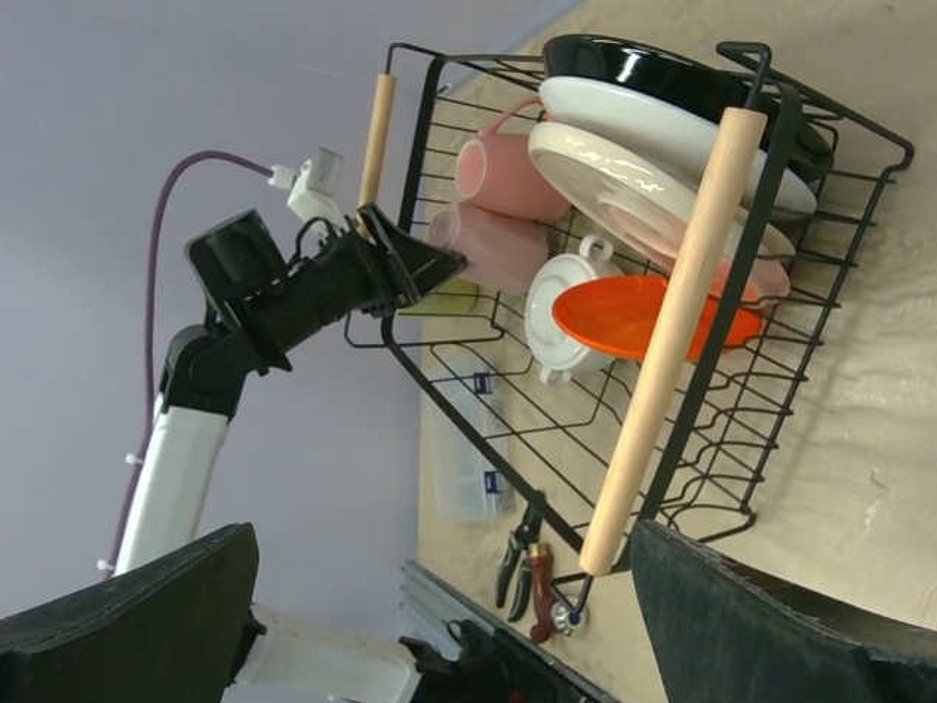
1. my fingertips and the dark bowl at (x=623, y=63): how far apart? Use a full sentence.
From the fingertips, the distance to the dark bowl at (x=623, y=63) comes to 12.1 in.
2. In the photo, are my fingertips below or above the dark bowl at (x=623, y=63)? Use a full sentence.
The fingertips appear below the dark bowl at (x=623, y=63) in the photo.
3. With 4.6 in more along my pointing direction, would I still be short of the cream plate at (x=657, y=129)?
yep
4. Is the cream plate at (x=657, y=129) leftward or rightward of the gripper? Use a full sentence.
To center on the cream plate at (x=657, y=129), the arm must translate right.
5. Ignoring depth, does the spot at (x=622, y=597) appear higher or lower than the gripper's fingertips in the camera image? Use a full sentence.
In the camera image, the spot at (x=622, y=597) appears lower than the gripper's fingertips.
